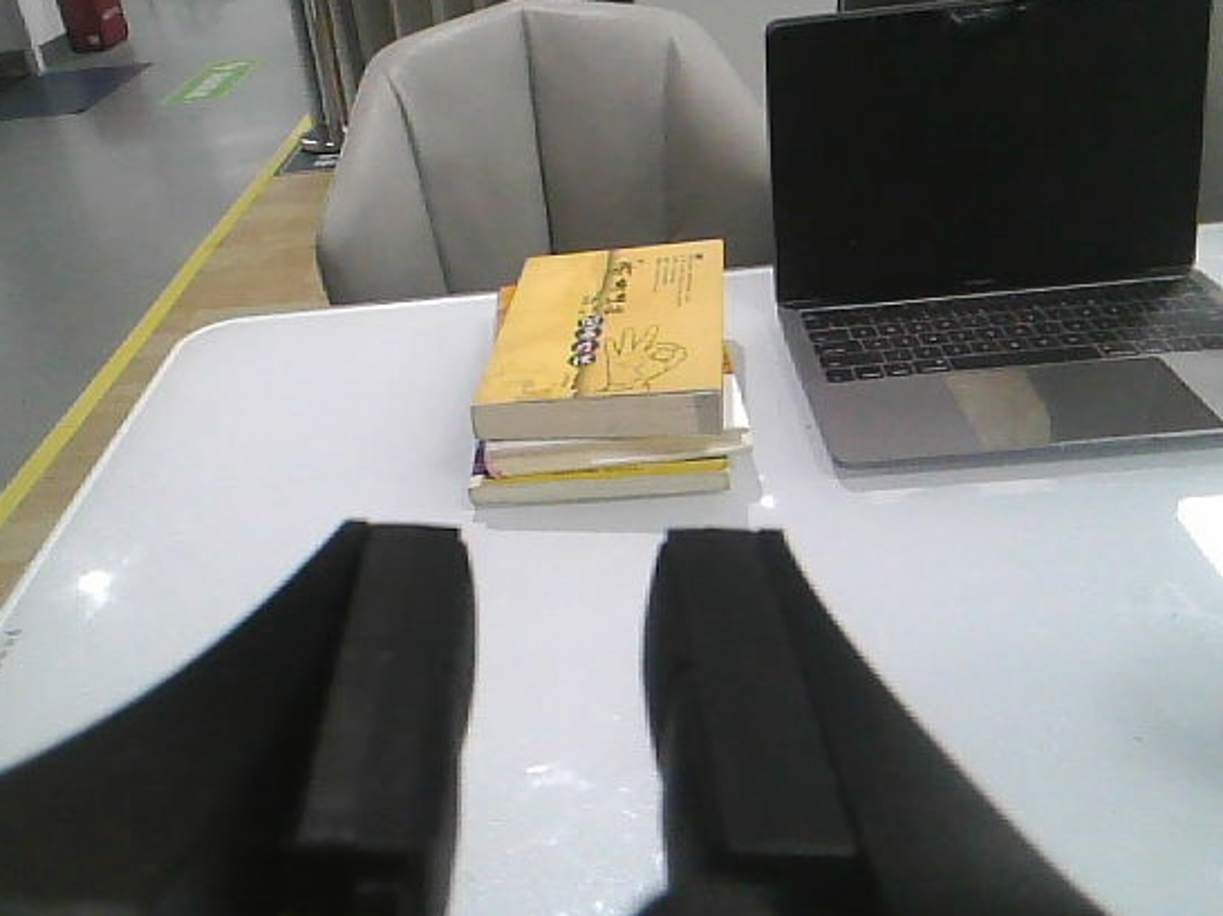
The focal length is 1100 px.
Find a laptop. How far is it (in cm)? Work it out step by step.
Position in the image: (986, 162)
Edge pixels: (778, 254), (1194, 205)
Size in the image = sqrt((1194 - 778)**2 + (254 - 205)**2) = 419 px
Actual size ~ 29.4 cm
Distance = focal length * actual size / size in the image = 1100 * 29.4 / 419 = 77.2 cm
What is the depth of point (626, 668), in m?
0.526
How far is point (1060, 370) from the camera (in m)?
0.699
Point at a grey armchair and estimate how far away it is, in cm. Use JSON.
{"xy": [527, 128], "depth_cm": 115.4}
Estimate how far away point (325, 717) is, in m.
0.083
